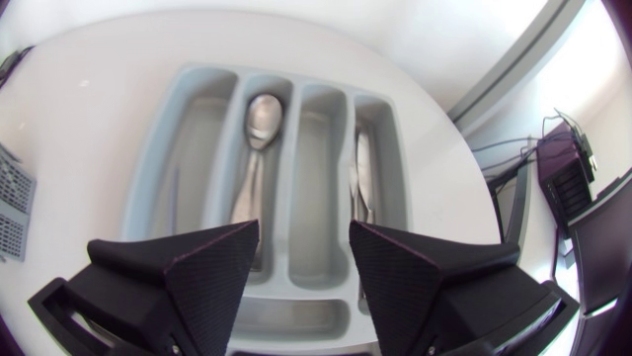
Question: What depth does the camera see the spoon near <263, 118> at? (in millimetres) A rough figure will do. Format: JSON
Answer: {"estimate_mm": 258}

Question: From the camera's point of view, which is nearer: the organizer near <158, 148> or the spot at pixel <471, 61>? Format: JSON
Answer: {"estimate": "organizer near <158, 148>"}

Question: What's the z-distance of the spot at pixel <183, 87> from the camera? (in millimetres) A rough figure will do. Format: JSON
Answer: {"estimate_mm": 233}

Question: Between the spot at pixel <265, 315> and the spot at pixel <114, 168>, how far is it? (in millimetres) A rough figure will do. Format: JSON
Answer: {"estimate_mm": 250}

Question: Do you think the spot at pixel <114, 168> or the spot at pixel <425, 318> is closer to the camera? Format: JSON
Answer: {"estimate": "spot at pixel <425, 318>"}

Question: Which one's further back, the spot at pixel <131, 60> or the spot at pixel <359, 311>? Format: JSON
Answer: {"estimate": "spot at pixel <131, 60>"}

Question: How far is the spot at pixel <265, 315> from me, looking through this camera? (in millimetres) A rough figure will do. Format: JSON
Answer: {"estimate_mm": 177}

